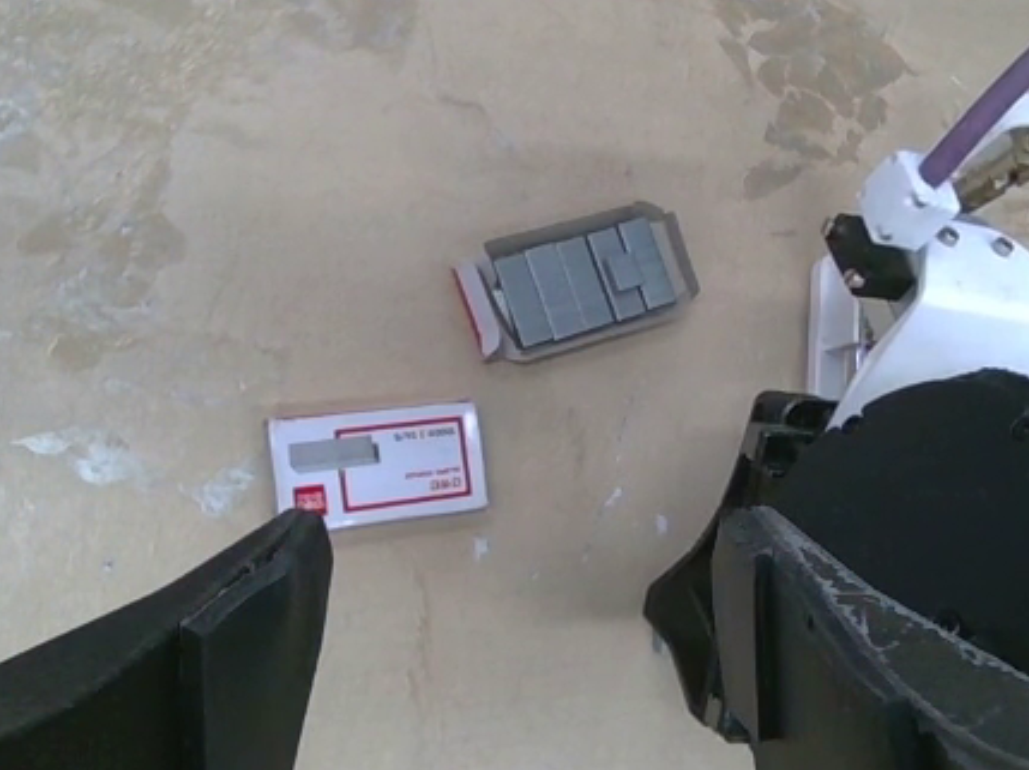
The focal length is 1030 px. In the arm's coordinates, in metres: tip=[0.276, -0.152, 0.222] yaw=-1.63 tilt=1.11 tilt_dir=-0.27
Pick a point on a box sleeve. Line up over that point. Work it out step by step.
Box sleeve: at (380, 468)
Going straight down, the gripper lands at: (316, 573)
Error right in the image ≈ 0.015 m
Error up in the image ≈ 0.033 m
Image right, in the arm's axes = (cos(yaw), sin(yaw)) = (cos(-1.63), sin(-1.63)) = (-0.059, -0.998)
Image up, in the arm's axes = (-sin(yaw), cos(yaw)) = (0.998, -0.059)
Move = error right · image right + error up · image up = 0.015 · (-0.059, -0.998) + 0.033 · (0.998, -0.059) = (0.032, -0.017) m
Goal = tip + move = (0.276, -0.152) + (0.032, -0.017) = (0.308, -0.169) m
Length of the move = √(0.032² + (-0.017)²) = 0.036 m
Already lined up (within 0.02 m)? 0.036 ≥ 0.02, so no
